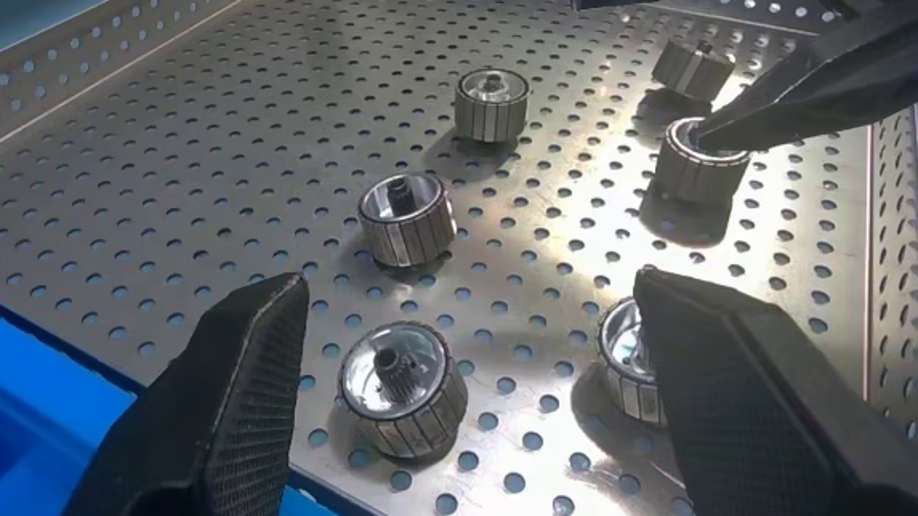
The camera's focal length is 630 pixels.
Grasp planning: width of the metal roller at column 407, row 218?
The real-world width of the metal roller at column 407, row 218 is close to 3.4cm.
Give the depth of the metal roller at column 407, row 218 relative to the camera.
The range from the camera to the metal roller at column 407, row 218 is 23.1cm.
